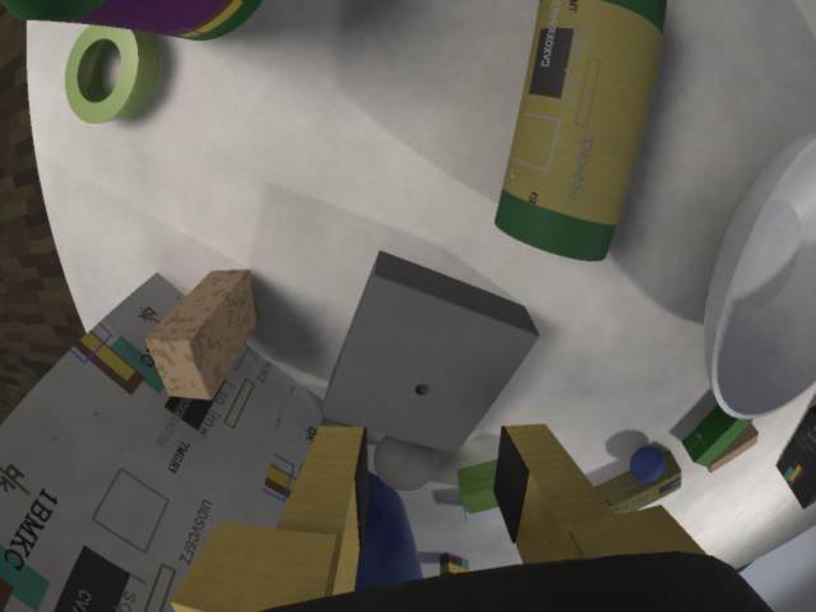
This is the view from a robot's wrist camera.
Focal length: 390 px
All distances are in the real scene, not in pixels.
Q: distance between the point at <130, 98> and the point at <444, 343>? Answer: 7.4 inches
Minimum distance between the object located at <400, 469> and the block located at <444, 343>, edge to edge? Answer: 0.2 inches
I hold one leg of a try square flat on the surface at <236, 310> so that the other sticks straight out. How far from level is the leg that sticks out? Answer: 0°
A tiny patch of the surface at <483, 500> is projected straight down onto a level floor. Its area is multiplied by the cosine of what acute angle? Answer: 0°
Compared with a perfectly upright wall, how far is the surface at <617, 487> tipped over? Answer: 0°
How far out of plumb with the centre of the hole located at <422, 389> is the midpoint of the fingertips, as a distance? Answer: 1.4 inches
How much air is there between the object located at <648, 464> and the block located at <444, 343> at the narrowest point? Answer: 6.0 inches
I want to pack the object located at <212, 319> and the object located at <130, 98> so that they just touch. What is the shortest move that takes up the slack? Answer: 3.7 inches
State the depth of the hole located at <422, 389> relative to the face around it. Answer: 0.2 inches
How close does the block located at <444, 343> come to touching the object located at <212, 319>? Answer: 1.9 inches
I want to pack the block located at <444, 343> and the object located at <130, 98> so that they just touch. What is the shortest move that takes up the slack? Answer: 5.6 inches
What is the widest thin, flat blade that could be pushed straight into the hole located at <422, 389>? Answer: 0.3 inches
